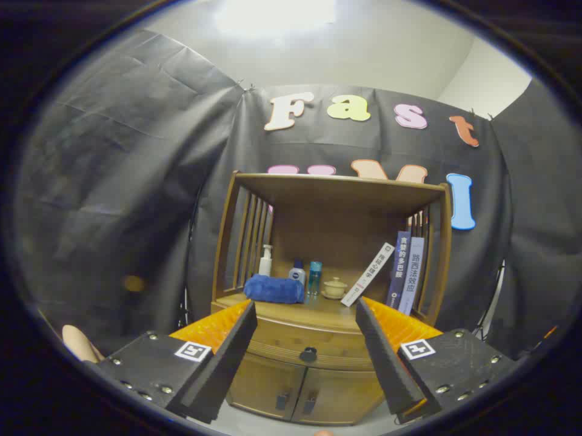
- nearer of the slim teal bottle @ [314, 277] and the wooden cabinet @ [310, 369]: The wooden cabinet
- sensor-to-white book @ [368, 274] distance: 0.513 metres
- the countertop @ [314, 309] range from camera: 0.487 metres
- the rolled blue towel @ [274, 289] depth from viewpoint: 0.509 metres
- deeper object, the white pump bottle @ [265, 260] vs the drawer @ [304, 340]: The white pump bottle
- the point at [174, 315] distance from viewpoint: 0.657 metres
